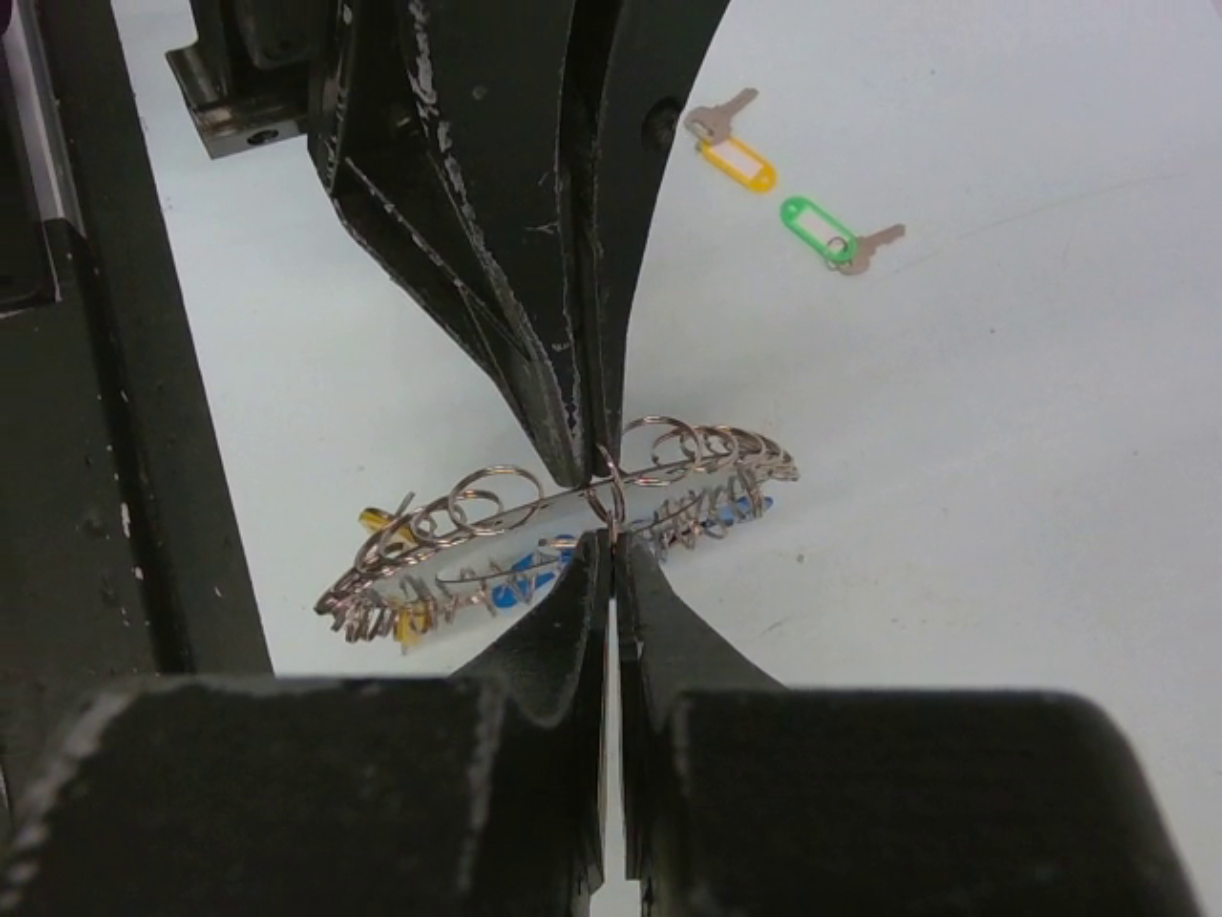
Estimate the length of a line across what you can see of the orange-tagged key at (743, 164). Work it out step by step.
Actual size ≈ 4.0 cm
Edges: (717, 146), (775, 186)
Apparent size = √((775 − 717)² + (186 − 146)²) = 70 px
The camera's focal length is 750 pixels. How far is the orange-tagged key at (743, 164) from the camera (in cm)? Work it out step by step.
Distance from the camera = focal length × actual size / apparent size = 750 × 4.0 / 70 = 42.9 cm
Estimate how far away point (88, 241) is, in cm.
35.9
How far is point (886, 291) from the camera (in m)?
0.422
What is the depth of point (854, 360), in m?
0.408
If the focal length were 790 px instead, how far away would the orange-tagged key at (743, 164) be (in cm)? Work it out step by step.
Distance from the camera = focal length × actual size / apparent size = 790 × 4.0 / 70 = 45.1 cm
